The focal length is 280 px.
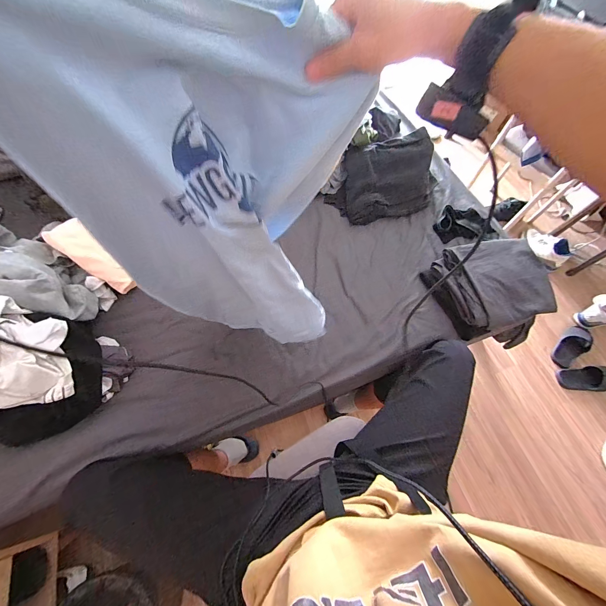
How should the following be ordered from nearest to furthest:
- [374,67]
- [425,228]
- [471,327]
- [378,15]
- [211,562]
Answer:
[378,15] < [374,67] < [211,562] < [471,327] < [425,228]

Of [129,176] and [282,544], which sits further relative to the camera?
[282,544]

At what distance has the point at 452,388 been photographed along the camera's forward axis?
2.195 ft

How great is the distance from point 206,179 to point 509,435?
1406 mm

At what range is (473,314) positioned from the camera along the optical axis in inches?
31.25

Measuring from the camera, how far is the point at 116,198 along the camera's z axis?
296 mm

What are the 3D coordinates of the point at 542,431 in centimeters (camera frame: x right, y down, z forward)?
(96.6, 51.8, 111.7)

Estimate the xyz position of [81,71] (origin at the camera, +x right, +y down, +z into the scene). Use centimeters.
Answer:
(-17.2, -18.0, 21.4)

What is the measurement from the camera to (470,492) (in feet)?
3.316

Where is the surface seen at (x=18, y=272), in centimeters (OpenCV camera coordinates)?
(-66.5, -7.2, 64.7)

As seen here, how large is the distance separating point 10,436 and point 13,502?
138 millimetres

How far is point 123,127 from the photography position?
24.8cm

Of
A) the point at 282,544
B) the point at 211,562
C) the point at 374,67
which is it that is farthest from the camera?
the point at 211,562

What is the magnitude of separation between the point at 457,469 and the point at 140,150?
4.354ft

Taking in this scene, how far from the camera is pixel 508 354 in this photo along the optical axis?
125.3cm

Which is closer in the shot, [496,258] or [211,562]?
[211,562]

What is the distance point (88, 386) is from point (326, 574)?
0.680m

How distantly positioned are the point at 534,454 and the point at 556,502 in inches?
6.09

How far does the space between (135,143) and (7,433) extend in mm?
779

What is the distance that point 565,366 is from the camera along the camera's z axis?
122.6 cm

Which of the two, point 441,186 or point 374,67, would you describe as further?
point 441,186

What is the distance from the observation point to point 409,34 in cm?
26.0

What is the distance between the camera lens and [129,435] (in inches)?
26.72
